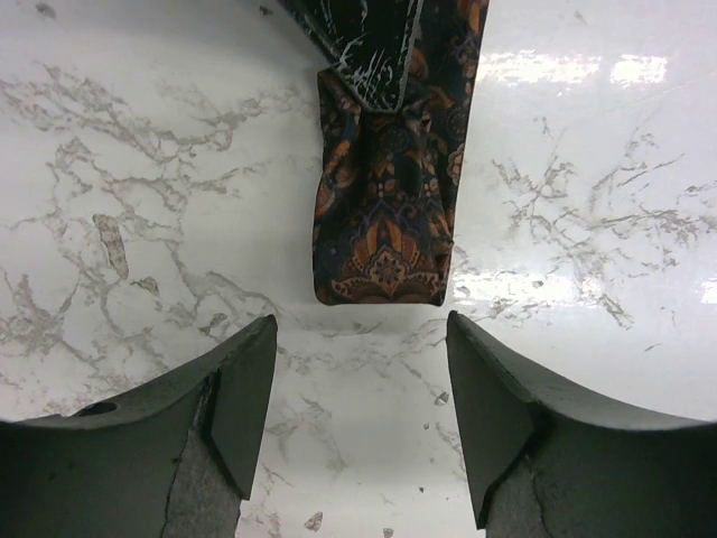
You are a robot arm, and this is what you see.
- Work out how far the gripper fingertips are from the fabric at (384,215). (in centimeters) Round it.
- 4cm
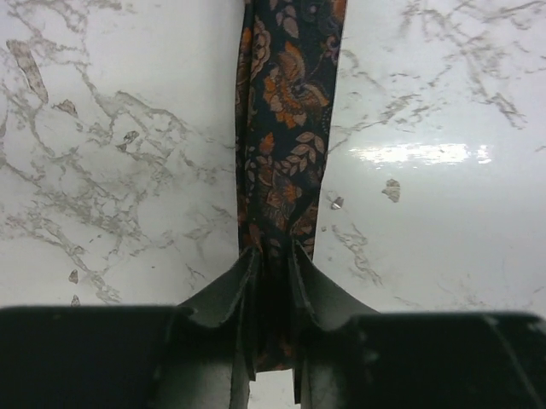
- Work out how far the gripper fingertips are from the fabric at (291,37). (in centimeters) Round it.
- 9cm
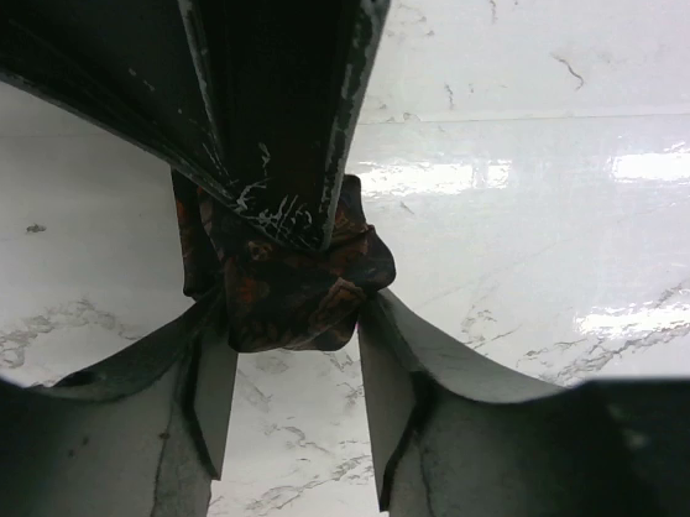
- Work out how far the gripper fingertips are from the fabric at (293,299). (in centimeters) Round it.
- 4cm
